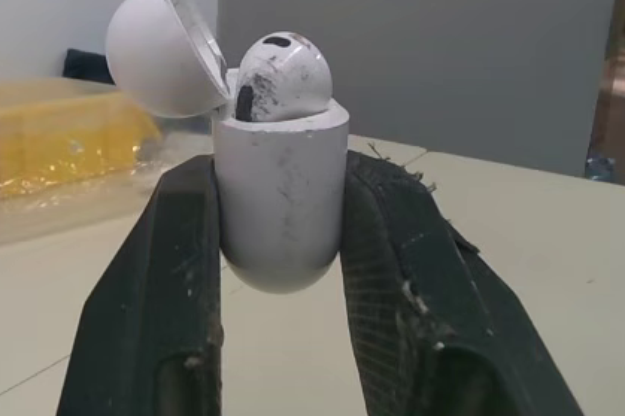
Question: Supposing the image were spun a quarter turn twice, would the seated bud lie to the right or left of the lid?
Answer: left

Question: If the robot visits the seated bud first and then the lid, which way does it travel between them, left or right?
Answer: left

